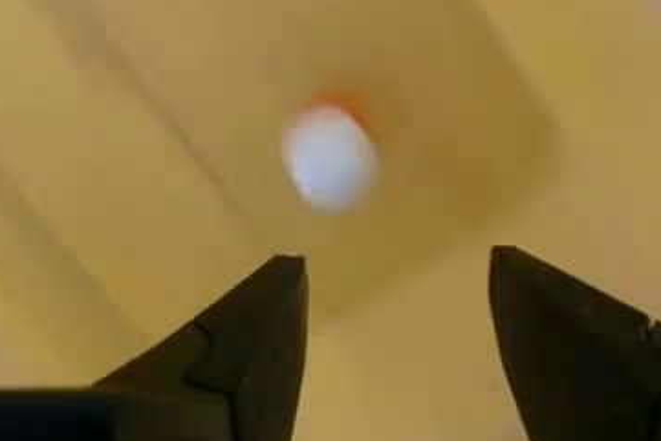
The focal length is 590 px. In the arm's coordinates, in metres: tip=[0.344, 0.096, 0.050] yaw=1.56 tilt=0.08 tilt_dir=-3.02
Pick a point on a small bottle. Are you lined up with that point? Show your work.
Small bottle: at (330, 156)
Going straight down, the gripper lands at: (386, 184)
Offset right in the picture ~ -0.014 m
Offset up in the picture ~ 0.018 m
Picture right, in the arm's axes = (cos(yaw), sin(yaw)) = (cos(1.56), sin(1.56)) = (0.011, 1.000)
Picture up, in the arm's axes = (-sin(yaw), cos(yaw)) = (-1.000, 0.011)
Move = offset right * picture right + offset up * picture up = -0.014 * (0.011, 1.000) + 0.018 * (-1.000, 0.011) = (-0.018, -0.014) m
Target = tip + move = (0.344, 0.096) + (-0.018, -0.014) = (0.326, 0.082) m
Length of the move = sqrt((-0.018)**2 + (-0.014)**2) = 0.023 m
Lined up (within 0.02 m)? 0.023 >= 0.02, so no
